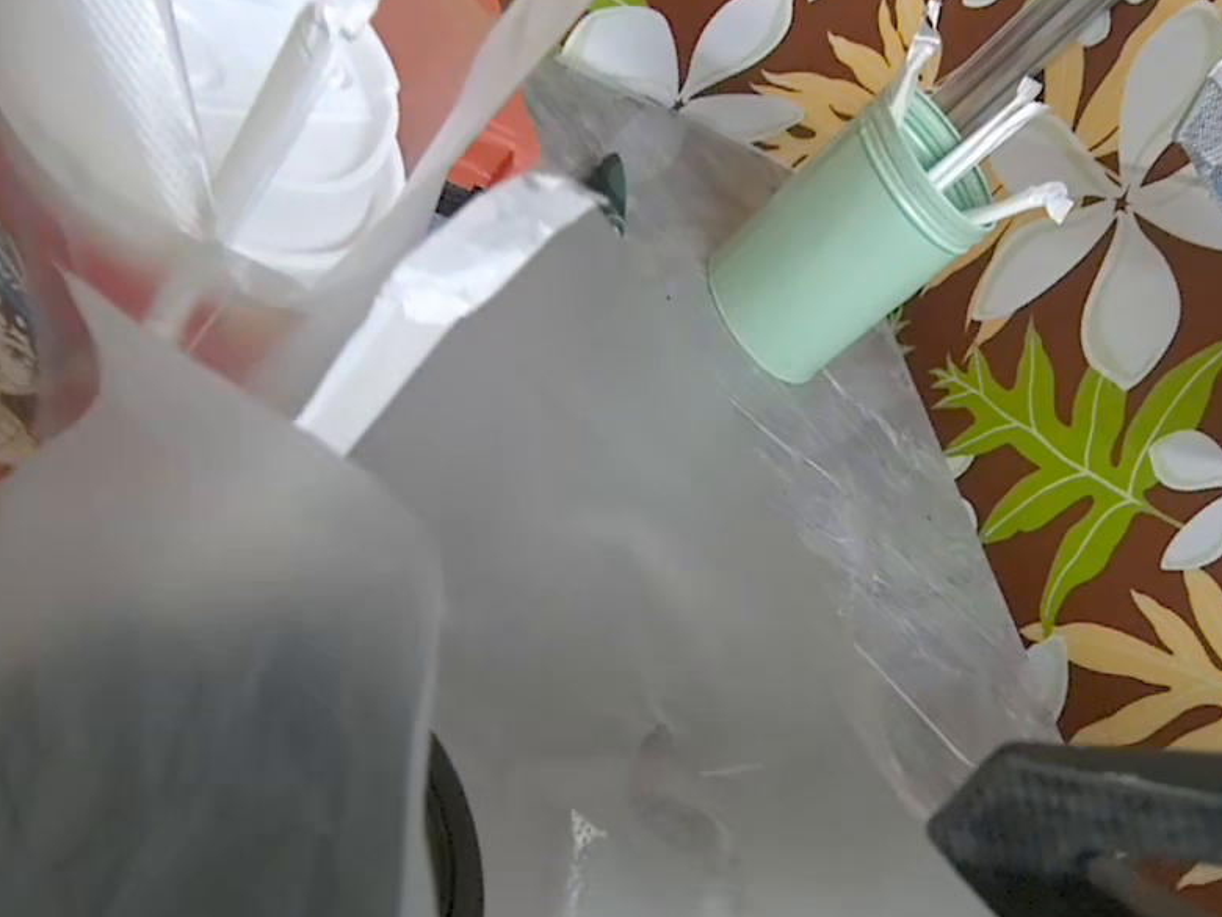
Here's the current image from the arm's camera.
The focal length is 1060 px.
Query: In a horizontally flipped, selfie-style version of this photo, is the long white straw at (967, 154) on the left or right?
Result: left
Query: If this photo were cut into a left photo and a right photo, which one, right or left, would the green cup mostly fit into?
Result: right
